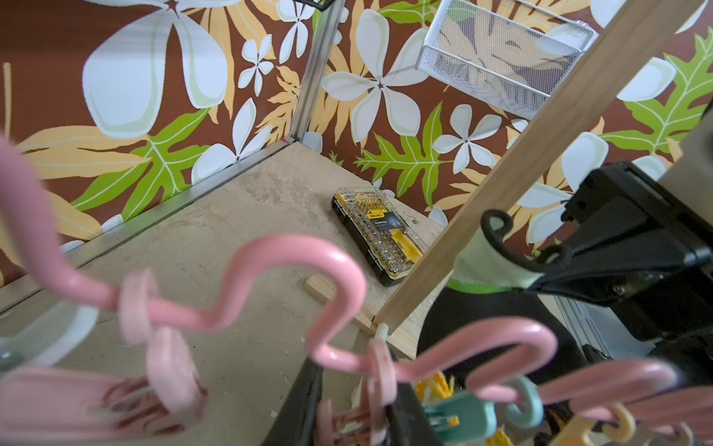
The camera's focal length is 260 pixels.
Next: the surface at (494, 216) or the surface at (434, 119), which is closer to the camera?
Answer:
surface at (494, 216)
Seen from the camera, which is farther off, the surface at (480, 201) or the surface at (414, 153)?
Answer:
surface at (414, 153)
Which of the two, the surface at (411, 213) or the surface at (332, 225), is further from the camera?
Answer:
surface at (411, 213)
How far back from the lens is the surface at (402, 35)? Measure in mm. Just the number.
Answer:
542
